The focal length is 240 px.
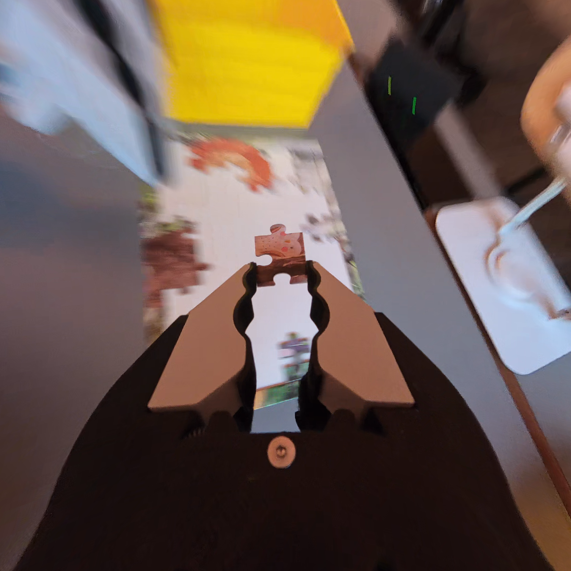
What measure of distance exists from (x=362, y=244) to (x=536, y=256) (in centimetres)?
26.9

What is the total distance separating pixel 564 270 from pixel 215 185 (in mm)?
1974

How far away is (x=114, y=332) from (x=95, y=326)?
0.01 metres

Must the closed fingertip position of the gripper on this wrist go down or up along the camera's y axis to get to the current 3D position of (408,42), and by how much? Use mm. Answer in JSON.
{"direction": "up", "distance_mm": 325}

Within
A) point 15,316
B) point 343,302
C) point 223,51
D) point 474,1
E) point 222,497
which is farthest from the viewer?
point 474,1

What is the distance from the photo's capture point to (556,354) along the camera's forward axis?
29.7cm

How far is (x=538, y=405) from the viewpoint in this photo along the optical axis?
10.76 inches

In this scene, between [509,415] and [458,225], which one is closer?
[509,415]

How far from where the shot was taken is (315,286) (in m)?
0.12

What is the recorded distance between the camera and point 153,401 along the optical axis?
0.06 metres

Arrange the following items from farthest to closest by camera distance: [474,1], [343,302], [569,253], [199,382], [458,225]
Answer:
1. [474,1]
2. [569,253]
3. [458,225]
4. [343,302]
5. [199,382]

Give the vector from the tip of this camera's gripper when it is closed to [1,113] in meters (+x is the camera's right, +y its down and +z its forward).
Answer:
(-0.268, -0.150, 0.074)

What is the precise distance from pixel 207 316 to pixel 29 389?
18.7 centimetres

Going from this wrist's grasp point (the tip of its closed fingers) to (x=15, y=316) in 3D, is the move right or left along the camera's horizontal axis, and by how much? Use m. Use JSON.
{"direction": "left", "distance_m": 0.207}

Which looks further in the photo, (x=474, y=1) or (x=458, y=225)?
(x=474, y=1)

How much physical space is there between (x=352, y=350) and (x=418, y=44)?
47.1cm

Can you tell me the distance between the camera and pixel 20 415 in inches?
6.67

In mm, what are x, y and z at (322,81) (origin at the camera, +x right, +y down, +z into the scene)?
(41, -227, 266)

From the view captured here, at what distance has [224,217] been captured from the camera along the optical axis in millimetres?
250

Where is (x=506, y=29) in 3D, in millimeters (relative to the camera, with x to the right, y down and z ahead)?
(2165, -2505, 2342)

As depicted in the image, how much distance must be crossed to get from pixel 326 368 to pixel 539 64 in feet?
12.84

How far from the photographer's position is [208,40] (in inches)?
8.11

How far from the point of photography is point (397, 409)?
6.2cm

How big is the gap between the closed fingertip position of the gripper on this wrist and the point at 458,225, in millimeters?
301

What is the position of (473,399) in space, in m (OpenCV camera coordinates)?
(0.200, 0.122, 0.256)

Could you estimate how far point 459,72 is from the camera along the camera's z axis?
5.604ft

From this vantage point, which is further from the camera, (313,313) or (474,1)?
(474,1)
